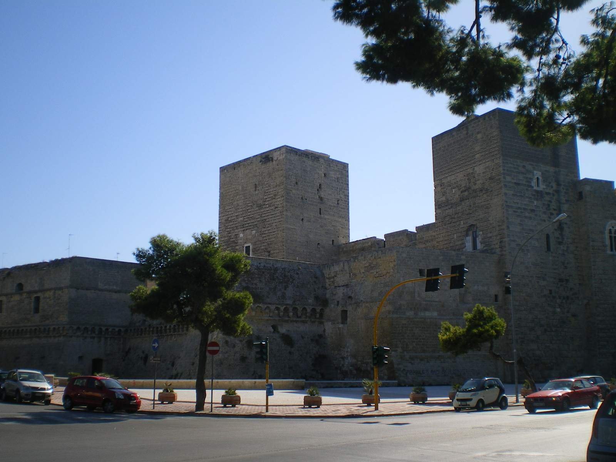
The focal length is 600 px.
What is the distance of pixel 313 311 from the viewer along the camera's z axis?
3183 centimetres

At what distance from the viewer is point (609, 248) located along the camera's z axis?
3300 cm

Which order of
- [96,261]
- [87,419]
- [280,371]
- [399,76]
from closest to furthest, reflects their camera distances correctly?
[399,76] < [87,419] < [280,371] < [96,261]

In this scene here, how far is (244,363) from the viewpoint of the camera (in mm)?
28328

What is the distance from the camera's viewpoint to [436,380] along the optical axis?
28.0 meters

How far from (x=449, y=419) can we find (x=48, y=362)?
2708cm

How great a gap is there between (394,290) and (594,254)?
12218mm

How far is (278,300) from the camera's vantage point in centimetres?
3077

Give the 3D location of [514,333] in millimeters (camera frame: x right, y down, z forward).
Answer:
(7988, 3946, 23297)

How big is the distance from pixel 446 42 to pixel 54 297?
31703 millimetres

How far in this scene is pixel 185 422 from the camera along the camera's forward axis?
48.0 feet

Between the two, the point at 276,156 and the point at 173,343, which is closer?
the point at 173,343

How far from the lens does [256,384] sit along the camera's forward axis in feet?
83.9

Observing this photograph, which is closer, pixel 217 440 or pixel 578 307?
pixel 217 440

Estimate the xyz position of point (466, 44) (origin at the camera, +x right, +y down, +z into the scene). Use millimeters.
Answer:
(2683, -3152, 10219)

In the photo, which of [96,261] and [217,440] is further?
[96,261]

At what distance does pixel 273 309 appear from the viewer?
30.4 metres

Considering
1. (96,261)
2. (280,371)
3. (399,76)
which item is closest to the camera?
(399,76)

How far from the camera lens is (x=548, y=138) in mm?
10773

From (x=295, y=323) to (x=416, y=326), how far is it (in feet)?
20.9

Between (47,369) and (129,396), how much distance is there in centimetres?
2026

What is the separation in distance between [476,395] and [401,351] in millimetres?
9302

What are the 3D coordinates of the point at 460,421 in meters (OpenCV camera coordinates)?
(3.65, 4.55, 14.42)
